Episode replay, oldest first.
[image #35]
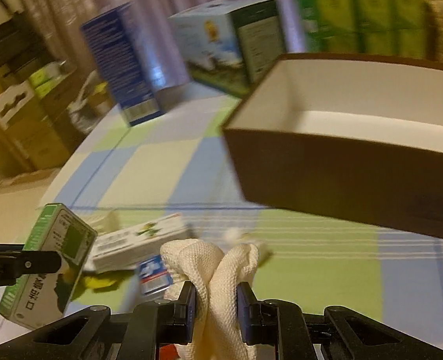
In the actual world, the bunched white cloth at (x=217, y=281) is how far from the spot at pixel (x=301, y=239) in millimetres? 220
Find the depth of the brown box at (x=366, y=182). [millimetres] 275
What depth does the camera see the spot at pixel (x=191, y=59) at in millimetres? 712
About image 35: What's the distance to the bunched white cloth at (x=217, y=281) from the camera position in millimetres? 132
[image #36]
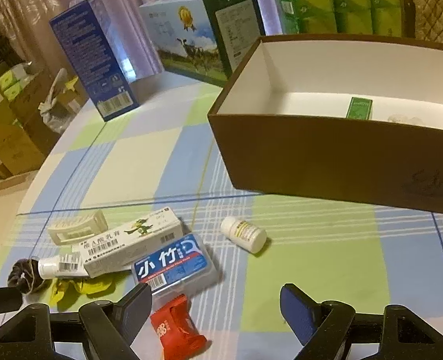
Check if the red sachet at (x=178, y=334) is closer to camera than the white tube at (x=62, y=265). Yep.
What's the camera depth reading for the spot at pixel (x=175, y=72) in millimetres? 721
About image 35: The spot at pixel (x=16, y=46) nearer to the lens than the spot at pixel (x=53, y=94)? Nope.
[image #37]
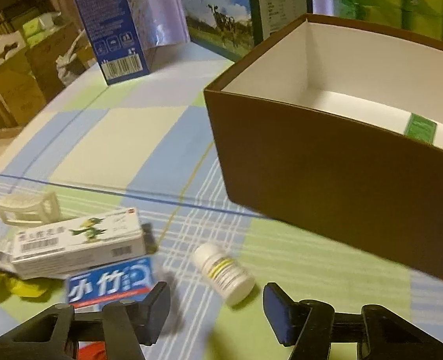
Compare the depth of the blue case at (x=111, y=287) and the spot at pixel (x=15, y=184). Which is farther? spot at pixel (x=15, y=184)
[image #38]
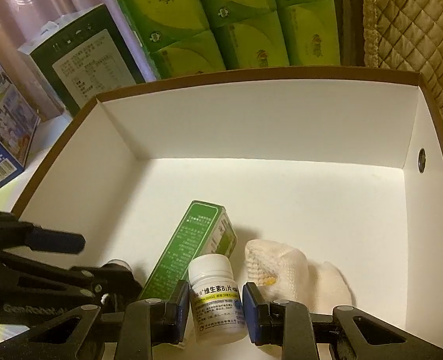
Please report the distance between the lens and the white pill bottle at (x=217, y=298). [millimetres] 125
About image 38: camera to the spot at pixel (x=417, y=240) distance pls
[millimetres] 192
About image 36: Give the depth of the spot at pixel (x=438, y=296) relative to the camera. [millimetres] 215
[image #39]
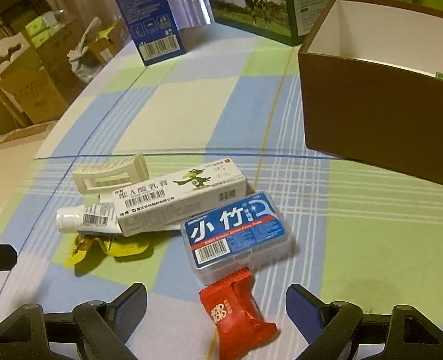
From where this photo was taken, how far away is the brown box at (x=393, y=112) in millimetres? 225
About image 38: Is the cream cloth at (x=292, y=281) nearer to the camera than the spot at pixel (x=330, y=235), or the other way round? cream cloth at (x=292, y=281)
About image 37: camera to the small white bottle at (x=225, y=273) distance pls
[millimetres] 199
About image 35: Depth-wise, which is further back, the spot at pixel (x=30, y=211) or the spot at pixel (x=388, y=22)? spot at pixel (x=30, y=211)
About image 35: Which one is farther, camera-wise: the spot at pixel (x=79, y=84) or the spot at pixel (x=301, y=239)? spot at pixel (x=79, y=84)
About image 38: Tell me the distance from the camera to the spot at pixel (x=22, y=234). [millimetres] 189
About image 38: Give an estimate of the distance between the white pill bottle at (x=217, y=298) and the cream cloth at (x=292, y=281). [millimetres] 74
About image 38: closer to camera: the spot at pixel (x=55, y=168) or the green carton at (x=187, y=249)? green carton at (x=187, y=249)
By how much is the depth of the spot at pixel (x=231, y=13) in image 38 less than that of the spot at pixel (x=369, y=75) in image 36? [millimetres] 127
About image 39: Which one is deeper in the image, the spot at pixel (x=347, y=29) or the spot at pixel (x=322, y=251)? spot at pixel (x=347, y=29)
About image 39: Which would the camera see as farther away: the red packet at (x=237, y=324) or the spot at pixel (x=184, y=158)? spot at pixel (x=184, y=158)
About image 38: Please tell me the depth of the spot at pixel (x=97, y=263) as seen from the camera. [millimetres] 306
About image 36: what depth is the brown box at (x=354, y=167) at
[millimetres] 285
